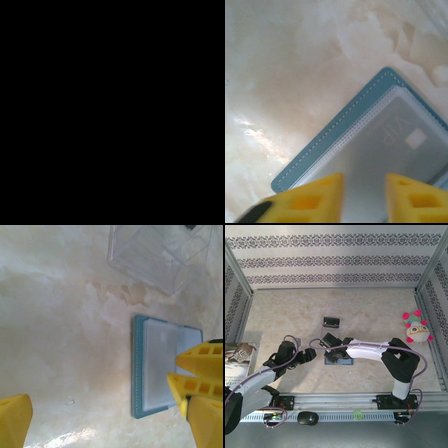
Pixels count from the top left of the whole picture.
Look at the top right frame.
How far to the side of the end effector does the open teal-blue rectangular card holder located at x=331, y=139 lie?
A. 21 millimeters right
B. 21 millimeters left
B.
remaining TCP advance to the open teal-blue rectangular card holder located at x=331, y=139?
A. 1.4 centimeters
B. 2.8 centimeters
B.
